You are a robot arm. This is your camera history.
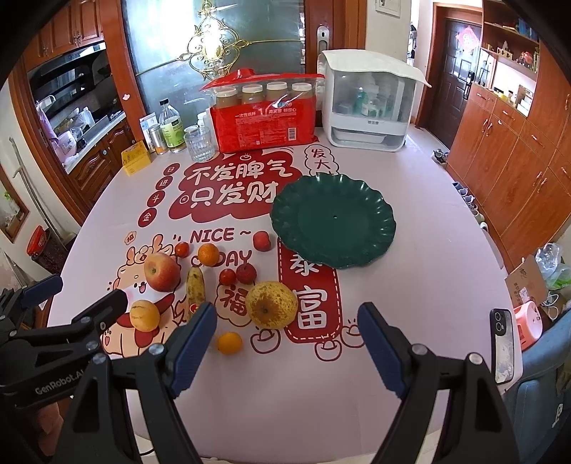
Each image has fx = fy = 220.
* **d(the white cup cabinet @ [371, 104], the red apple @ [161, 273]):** 63 cm
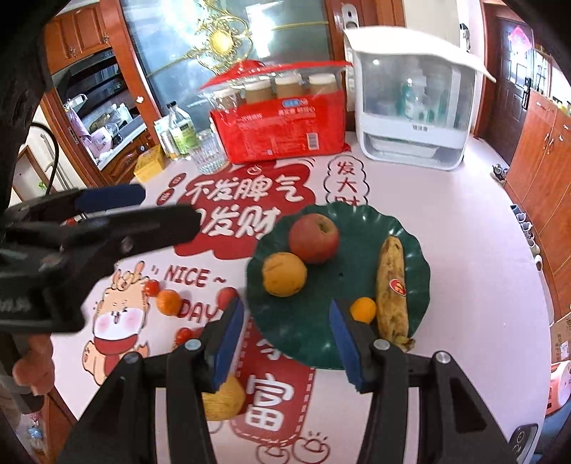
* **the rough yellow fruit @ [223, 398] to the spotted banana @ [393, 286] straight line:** 22 cm
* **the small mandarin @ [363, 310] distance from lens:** 22 cm
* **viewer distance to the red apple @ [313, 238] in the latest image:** 26 cm
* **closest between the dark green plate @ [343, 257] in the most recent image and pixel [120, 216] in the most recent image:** pixel [120, 216] in the most recent image
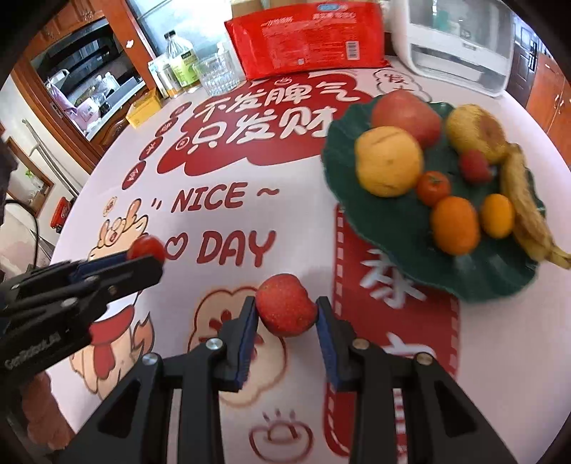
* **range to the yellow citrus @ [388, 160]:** 12 cm
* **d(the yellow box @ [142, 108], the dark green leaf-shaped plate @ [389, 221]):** 62 cm
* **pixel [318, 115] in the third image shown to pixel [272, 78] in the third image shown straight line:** 20 cm
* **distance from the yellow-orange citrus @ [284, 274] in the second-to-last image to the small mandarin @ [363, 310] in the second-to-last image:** 10 cm
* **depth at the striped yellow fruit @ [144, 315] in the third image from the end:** 27 cm
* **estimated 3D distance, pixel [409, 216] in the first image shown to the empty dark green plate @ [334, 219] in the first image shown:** 18 cm
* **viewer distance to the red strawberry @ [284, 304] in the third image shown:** 10 cm
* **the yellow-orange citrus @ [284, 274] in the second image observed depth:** 24 cm
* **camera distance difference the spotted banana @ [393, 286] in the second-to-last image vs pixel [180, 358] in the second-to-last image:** 16 cm
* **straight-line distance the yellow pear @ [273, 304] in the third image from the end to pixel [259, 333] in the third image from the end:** 7 cm
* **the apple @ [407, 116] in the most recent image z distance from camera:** 13 cm
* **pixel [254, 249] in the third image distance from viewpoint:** 17 cm
